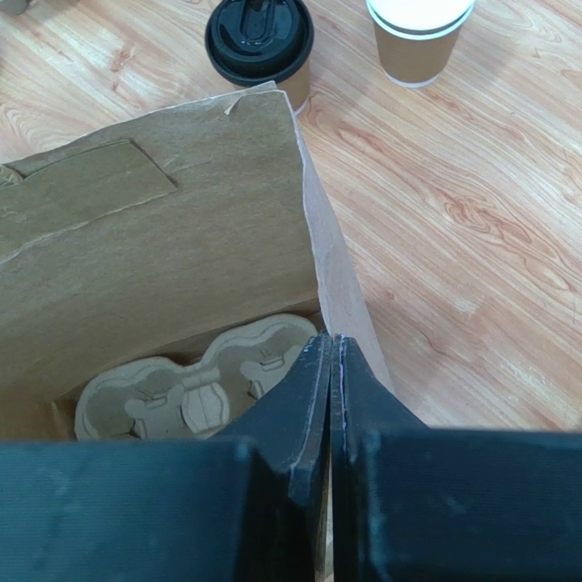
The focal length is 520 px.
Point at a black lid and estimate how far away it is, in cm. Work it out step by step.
Location: (259, 33)
Edges: (205, 42), (312, 42)
Apparent size = 312 - 205 = 107 px
Physical size ≈ 8.7 cm
Distance = focal length × physical size / apparent size = 520 × 8.7 / 107 = 42.3 cm
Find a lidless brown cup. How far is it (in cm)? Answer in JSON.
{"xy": [414, 51], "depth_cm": 43.3}
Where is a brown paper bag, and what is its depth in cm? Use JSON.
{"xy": [159, 239], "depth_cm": 23.7}
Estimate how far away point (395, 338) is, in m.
0.46
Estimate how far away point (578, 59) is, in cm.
49.5
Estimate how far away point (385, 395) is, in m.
0.10
